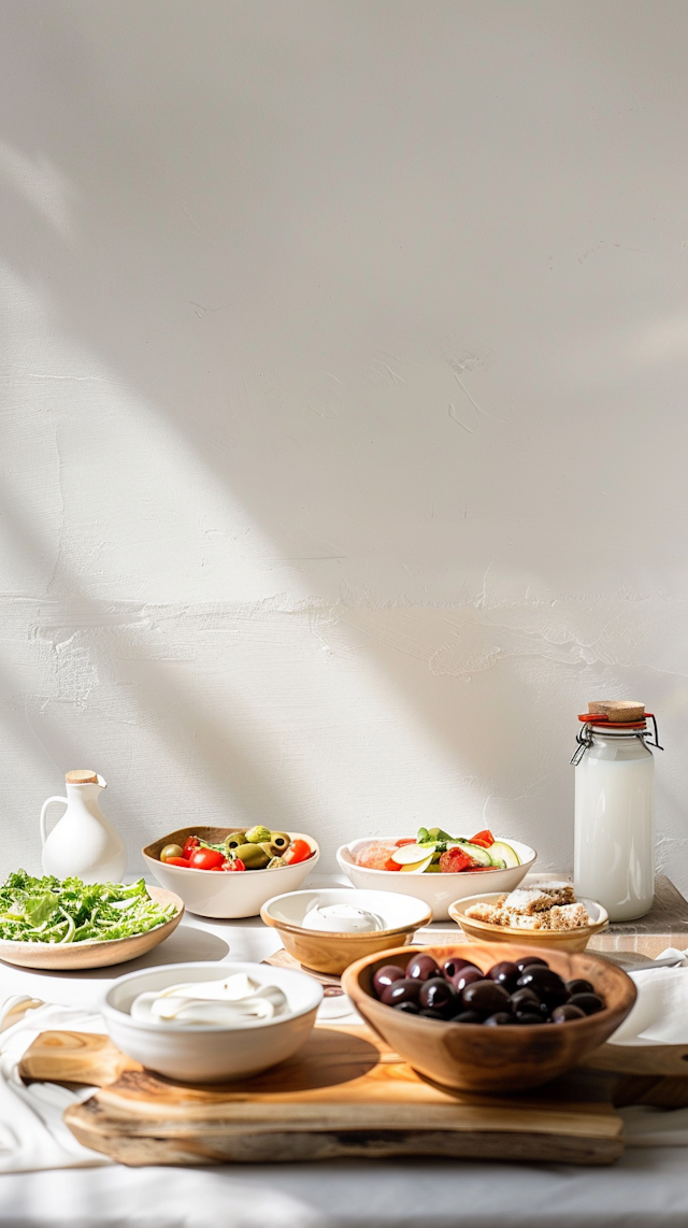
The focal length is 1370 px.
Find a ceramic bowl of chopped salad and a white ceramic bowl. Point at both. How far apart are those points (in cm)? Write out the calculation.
Ceramic bowl of chopped salad: at (438, 865), depth ≈ 125.2 cm
White ceramic bowl: at (212, 1041), depth ≈ 84.3 cm
Difference in the image plane ≈ 17.1 cm
Depth difference = 125.2 − 84.3 = 40.9 cm
Total distance = √(difference in the image plane² + depth difference²) = √(17.1² + 40.9²) = 44.3 cm
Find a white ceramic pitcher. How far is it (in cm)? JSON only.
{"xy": [83, 836], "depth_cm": 126.6}
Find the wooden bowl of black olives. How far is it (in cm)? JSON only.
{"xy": [489, 1011], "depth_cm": 84.6}
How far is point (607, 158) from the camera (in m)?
1.424
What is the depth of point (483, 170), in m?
1.425
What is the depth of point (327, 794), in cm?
145.1
